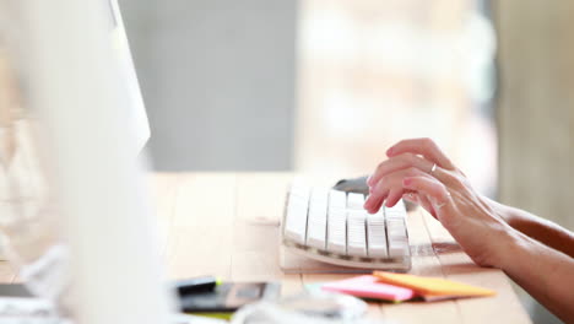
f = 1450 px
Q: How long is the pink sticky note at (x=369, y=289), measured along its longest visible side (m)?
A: around 0.10 m
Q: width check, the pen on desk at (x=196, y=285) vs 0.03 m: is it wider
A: no
